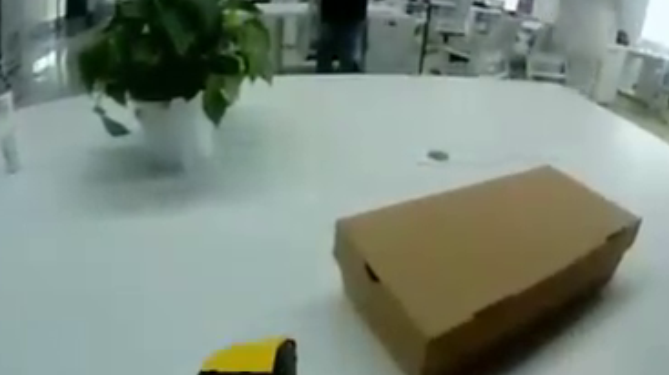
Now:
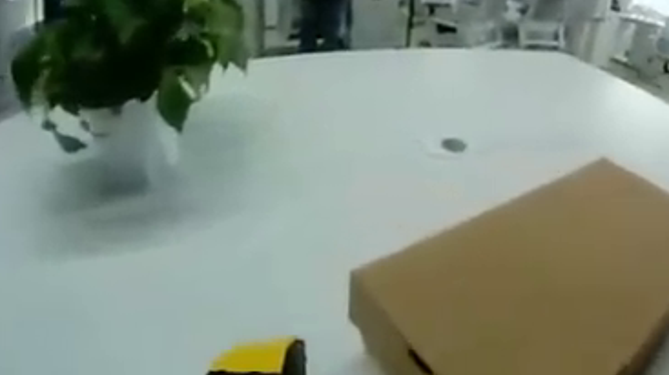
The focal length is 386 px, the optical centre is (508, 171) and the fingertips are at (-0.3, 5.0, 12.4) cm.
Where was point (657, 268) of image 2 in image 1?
[564, 239]
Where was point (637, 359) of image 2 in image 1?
[533, 298]
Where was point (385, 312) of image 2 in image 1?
[354, 242]
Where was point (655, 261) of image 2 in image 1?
[564, 234]
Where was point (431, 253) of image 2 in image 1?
[394, 213]
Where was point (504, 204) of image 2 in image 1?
[459, 188]
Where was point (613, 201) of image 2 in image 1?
[545, 193]
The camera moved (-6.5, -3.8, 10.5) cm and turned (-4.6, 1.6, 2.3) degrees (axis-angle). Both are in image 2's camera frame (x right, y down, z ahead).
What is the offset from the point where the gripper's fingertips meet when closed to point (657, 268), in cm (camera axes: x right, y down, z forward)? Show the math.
In image 1: (564, 239)
Lens distortion: too large to triangulate
Depth by eye: about 27.0 cm
Right of the camera: about 11.2 cm
Down from the camera: about 7.3 cm
Offset = (right, down, depth) - fingertips = (11.2, 7.3, 27.0) - (-0.3, 5.0, 12.4) = (11.5, 2.3, 14.6) cm
Would closing now pinch that exact spot? no
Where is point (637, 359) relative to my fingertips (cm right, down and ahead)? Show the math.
In image 1: (533, 298)
Lens distortion: too large to triangulate
Depth by eye: about 21.5 cm
Right of the camera: about 8.2 cm
Down from the camera: about 12.0 cm
Offset = (right, down, depth) - fingertips = (8.2, 12.0, 21.5) - (-0.3, 5.0, 12.4) = (8.5, 7.0, 9.1) cm
Would closing now pinch that exact spot? no
